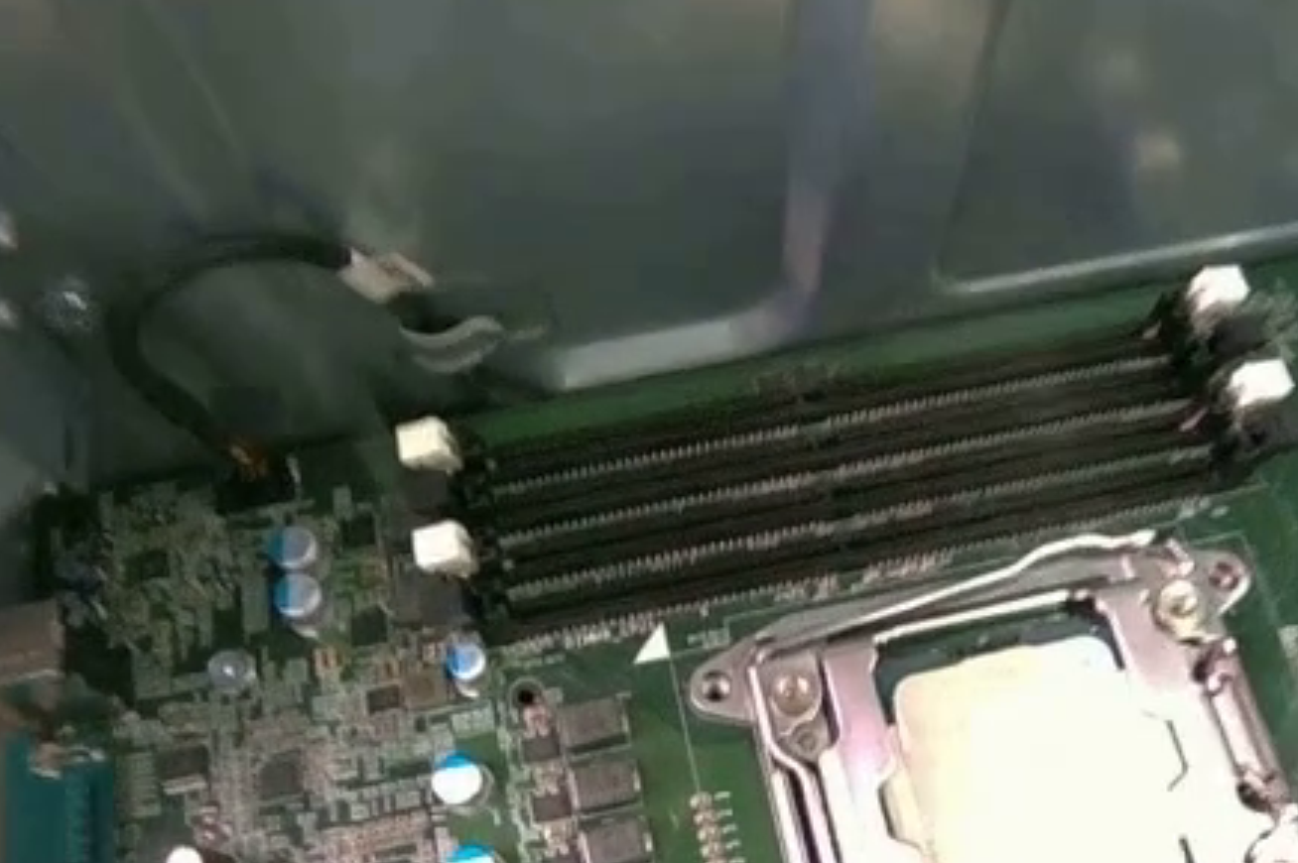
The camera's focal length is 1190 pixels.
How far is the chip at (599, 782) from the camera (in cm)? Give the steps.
True size ≈ 1.2 cm
Edges: (569, 791), (638, 772)
Apparent size = √((638 − 569)² + (791 − 772)²) = 72 px
Distance from the camera = focal length × true size / apparent size = 1190 × 1.2 / 72 = 19.8 cm
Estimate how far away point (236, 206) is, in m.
0.17
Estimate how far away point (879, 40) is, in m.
0.16
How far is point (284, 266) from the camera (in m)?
0.18
